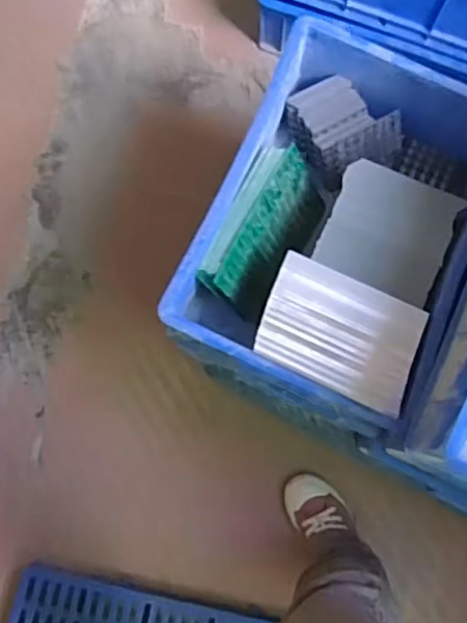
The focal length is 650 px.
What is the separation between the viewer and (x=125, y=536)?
47.88 inches

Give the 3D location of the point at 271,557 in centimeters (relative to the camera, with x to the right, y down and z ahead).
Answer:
(7.3, 46.1, 122.9)

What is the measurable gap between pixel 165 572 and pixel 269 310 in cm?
64.9

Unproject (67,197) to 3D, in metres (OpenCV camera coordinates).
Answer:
(-0.323, -0.223, 1.297)

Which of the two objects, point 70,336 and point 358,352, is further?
point 70,336

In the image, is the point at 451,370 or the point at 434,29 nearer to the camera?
the point at 451,370

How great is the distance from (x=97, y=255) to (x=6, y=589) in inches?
24.52

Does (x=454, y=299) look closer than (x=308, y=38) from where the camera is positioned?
Yes

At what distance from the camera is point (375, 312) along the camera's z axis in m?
0.803

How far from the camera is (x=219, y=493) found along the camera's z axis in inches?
49.41

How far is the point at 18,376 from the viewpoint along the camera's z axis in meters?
1.245

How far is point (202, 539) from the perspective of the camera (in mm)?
1236

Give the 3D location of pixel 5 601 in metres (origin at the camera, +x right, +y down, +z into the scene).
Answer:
(-0.399, 0.510, 1.171)

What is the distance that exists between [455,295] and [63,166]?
0.827m

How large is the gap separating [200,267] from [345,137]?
0.988 feet

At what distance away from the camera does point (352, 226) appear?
2.829ft

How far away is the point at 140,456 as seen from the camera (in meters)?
1.246

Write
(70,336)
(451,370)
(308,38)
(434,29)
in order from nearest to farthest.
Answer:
(451,370) → (308,38) → (434,29) → (70,336)

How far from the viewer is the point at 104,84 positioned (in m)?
1.324

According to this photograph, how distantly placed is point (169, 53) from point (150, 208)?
13.12 inches

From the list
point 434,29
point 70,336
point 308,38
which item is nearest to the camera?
point 308,38

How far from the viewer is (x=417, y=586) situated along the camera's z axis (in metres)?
1.184

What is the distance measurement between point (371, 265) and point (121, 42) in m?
0.810
